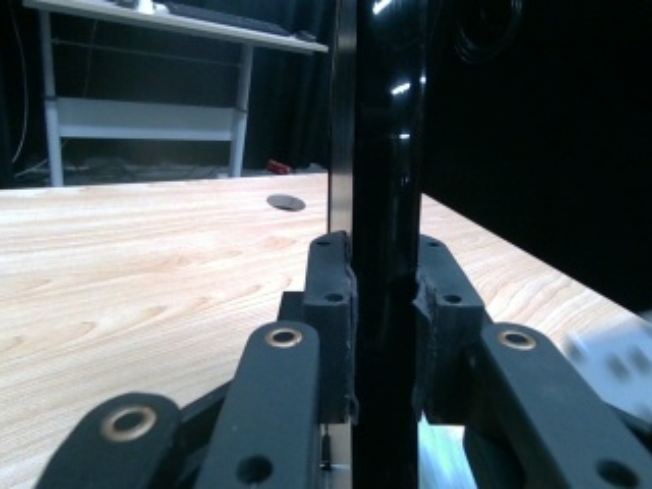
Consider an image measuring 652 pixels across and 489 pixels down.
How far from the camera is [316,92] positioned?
82.74 inches

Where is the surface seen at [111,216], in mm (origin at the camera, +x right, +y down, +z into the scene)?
(-214, -27, 441)

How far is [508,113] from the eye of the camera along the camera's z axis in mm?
955

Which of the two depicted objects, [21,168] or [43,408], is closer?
[43,408]

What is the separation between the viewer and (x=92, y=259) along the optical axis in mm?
373

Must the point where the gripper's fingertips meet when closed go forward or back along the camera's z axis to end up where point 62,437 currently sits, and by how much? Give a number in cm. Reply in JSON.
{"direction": "forward", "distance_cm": 12.0}

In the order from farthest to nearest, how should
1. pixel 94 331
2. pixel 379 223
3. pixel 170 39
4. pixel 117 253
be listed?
pixel 170 39 → pixel 117 253 → pixel 94 331 → pixel 379 223

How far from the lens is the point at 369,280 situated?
8.6cm

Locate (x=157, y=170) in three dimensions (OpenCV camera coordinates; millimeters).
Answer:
(-780, -345, 2058)

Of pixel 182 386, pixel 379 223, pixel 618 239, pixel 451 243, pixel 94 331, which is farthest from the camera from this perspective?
pixel 618 239

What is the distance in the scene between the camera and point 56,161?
162.1cm

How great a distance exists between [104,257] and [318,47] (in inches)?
62.84

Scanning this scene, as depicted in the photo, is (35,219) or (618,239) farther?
(618,239)

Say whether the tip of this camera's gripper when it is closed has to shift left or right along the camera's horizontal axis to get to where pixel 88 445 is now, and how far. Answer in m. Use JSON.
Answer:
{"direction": "left", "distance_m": 0.040}

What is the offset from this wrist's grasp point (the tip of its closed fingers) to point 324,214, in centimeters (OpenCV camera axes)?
(-1.2, -4.5, 44.2)

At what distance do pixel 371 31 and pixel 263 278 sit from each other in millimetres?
338

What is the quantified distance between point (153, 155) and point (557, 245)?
5.774ft

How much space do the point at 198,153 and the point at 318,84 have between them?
652mm

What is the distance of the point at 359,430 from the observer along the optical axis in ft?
0.290

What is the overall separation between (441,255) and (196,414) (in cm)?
5.9

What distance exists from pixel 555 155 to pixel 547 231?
0.148 m

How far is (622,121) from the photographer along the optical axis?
2.472ft

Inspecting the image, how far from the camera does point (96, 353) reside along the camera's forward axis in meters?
0.287

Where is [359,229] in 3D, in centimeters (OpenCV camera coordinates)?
(0.6, -0.3, 8.5)

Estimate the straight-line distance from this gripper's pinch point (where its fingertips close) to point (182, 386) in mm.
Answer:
210

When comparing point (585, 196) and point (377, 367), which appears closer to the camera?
point (377, 367)

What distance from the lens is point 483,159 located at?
3.315ft
